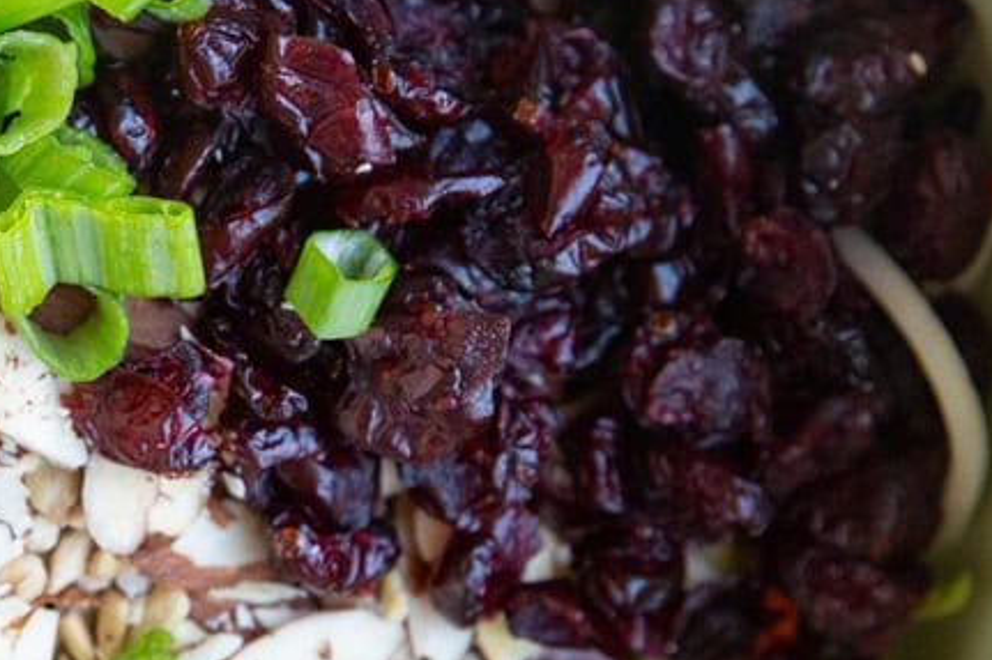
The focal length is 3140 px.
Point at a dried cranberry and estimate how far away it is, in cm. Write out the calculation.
Position in the image: (422, 378)
Opposite edges: (360, 444), (482, 311)
Apparent span = sqrt((482 - 360)^2 + (444 - 311)^2) = 180 px
Real span ≈ 1.4 cm
Depth = focal length * real span / apparent span = 3140 * 1.4 / 180 = 24.4 cm
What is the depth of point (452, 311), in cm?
23.5
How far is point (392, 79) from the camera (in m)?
0.236
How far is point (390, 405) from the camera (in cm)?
23.6
